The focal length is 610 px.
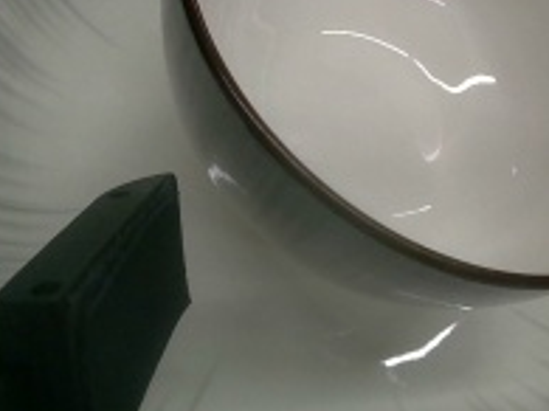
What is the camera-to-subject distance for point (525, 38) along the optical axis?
6.21 inches

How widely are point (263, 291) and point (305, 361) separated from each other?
0.020 meters

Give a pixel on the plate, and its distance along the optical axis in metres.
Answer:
(60, 74), 0.148 metres

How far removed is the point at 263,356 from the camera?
0.149m

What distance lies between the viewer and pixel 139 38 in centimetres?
16.6

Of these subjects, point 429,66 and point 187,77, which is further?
point 429,66

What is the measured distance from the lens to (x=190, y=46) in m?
0.094

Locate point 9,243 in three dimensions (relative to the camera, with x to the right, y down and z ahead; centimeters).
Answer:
(-5.0, 0.7, 12.2)

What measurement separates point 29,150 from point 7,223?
0.065ft

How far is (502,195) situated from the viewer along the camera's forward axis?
155mm

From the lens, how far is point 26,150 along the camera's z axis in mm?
135

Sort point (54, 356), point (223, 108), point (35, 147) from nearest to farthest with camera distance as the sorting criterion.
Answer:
point (54, 356), point (223, 108), point (35, 147)

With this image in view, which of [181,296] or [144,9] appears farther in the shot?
[144,9]

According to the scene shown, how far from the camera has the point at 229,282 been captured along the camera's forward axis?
153mm

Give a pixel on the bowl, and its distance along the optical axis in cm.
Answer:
(434,46), 16.7 cm

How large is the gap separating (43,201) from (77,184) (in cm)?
1.1

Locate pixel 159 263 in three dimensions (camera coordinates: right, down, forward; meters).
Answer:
(-0.016, 0.008, 0.088)

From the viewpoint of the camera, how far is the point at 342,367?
15.4 cm

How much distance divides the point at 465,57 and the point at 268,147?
99mm
